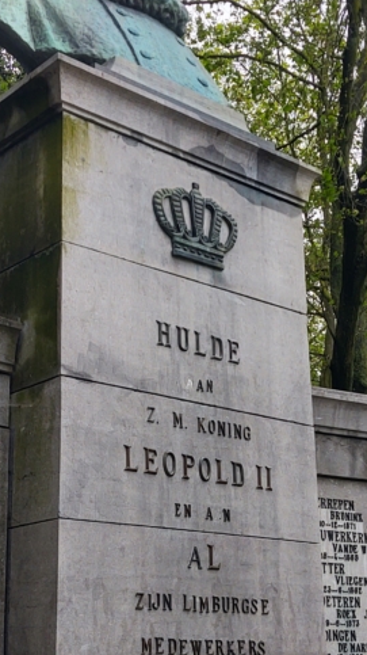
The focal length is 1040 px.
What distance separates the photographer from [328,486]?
22.8 ft

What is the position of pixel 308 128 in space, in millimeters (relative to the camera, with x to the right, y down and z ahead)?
(1592, -2527, 13710)

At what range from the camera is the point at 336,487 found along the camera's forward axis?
6987mm

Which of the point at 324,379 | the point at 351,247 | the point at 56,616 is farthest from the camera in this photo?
the point at 324,379

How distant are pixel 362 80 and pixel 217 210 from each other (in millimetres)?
7480

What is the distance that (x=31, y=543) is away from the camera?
489 cm

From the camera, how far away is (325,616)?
656 cm

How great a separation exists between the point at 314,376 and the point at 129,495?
557 inches

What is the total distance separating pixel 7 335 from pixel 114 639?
1629 mm

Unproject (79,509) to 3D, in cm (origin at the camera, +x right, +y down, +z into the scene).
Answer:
(-49, 86, 486)

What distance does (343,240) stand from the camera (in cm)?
1356

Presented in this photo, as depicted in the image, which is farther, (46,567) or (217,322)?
(217,322)

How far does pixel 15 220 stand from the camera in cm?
562

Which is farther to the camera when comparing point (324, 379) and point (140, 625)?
point (324, 379)

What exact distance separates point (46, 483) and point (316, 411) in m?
2.51

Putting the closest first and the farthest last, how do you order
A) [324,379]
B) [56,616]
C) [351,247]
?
[56,616] < [351,247] < [324,379]

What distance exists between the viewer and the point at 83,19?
20.4ft

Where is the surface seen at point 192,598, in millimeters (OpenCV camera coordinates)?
(50, 1392, 5238)

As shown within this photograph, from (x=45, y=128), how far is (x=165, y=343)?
1294 mm

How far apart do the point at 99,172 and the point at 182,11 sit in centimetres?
207

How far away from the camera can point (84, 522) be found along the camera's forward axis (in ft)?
16.0

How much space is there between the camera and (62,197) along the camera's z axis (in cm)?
533

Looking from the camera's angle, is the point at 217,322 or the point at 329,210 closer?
the point at 217,322
